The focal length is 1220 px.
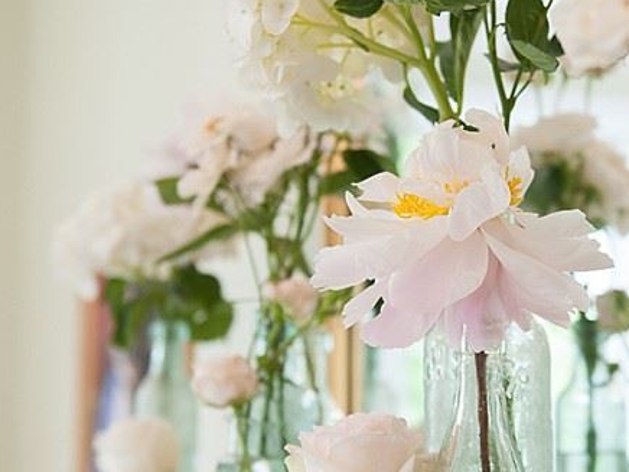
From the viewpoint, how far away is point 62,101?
3.29 meters

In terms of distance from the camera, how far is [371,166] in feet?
4.18

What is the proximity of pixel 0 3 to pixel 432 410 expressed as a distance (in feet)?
9.75

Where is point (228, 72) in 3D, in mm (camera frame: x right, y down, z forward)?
(-143, -275, 2101)

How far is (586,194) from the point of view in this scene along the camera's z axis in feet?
4.14

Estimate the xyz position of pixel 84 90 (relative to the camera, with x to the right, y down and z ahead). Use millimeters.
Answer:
(-560, -356, 3087)

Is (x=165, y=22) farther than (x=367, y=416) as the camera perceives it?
Yes

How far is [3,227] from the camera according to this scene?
3.61 m

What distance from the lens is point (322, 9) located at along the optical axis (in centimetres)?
100

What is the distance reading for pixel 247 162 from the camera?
1336mm

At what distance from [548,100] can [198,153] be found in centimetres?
47

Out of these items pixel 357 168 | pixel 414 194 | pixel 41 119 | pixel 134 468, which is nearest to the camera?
pixel 414 194

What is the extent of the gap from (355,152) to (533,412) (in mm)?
389

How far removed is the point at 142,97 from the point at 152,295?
0.97 m

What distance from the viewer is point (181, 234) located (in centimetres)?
154

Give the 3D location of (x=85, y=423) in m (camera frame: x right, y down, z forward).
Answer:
(-0.51, 0.42, 2.77)

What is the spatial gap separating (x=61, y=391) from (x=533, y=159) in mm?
2074

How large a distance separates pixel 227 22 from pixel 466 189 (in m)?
0.32

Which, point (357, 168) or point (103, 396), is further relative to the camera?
point (103, 396)

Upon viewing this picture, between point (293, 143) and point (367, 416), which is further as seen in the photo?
point (293, 143)

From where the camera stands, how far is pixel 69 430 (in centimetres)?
298

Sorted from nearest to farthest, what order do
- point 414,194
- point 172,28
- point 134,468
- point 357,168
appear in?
1. point 414,194
2. point 357,168
3. point 134,468
4. point 172,28

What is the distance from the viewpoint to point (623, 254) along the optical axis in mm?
1363
